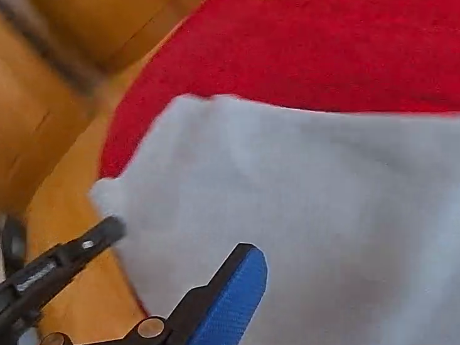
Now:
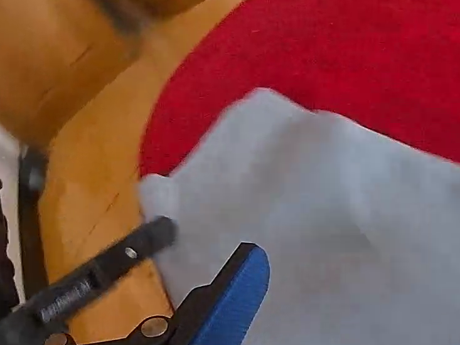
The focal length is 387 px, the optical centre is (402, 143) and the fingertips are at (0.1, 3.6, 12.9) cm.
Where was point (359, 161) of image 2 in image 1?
[239, 126]
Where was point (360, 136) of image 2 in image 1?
[240, 107]
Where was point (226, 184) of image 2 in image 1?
[158, 173]
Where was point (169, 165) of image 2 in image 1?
[116, 171]
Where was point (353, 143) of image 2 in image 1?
[234, 114]
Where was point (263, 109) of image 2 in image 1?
[181, 109]
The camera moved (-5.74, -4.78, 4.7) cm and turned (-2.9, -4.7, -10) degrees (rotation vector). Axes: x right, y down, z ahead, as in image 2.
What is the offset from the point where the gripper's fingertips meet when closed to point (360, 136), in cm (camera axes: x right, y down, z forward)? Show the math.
Match in image 1: (240, 107)
Lens distortion: too large to triangulate
Depth ≈ 20.6 cm
Right of the camera = (x - centre x) × depth / focal length = (360 - 402) × 20.6 / 387 = -2.2 cm
Down from the camera = (y - centre y) × depth / focal length = (136 - 143) × 20.6 / 387 = -0.4 cm
From the fingertips = (right, down, depth) - fingertips = (-2.2, -0.4, 20.6) - (0.1, 3.6, 12.9) = (-2.3, -4.0, 7.7) cm
Between the fingers? no
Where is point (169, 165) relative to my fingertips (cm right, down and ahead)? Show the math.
Match in image 1: (116, 171)
Lens distortion: too large to triangulate
Depth ≈ 26.0 cm
Right of the camera ≈ -18.0 cm
Down from the camera ≈ 1.8 cm
From the fingertips = (right, down, depth) - fingertips = (-18.0, 1.8, 26.0) - (0.1, 3.6, 12.9) = (-18.1, -1.8, 13.1) cm
Between the fingers? no
